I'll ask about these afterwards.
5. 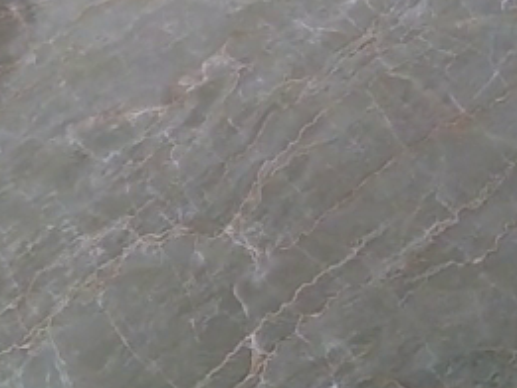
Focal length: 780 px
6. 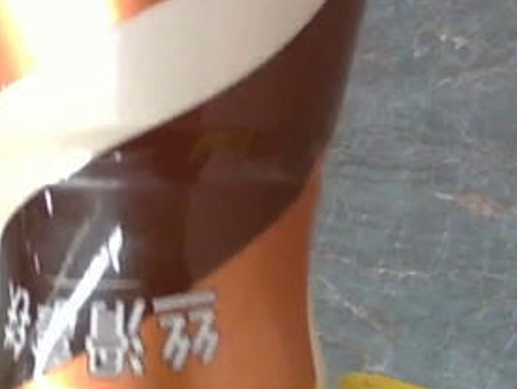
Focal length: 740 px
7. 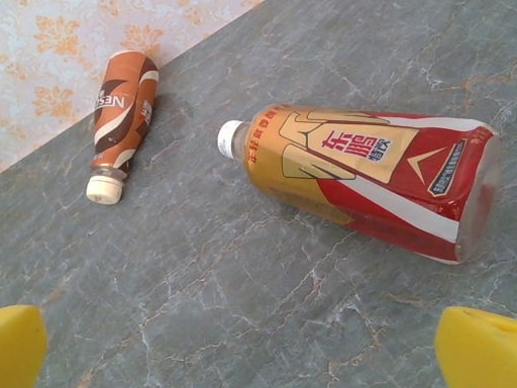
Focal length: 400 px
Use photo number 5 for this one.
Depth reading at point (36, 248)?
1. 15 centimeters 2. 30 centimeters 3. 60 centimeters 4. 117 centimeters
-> 2.
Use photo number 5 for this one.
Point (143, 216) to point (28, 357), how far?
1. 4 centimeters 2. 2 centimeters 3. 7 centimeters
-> 3.
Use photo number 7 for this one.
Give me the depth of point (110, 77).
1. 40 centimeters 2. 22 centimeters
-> 1.
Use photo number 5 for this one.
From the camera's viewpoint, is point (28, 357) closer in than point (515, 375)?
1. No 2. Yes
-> 1.
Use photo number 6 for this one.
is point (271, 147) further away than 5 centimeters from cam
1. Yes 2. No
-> 1.
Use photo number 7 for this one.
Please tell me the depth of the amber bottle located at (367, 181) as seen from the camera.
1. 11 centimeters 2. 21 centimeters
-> 2.
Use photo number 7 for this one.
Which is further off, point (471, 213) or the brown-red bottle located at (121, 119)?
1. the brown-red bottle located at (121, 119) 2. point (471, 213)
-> 1.
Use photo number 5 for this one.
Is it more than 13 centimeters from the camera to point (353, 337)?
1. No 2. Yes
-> 2.
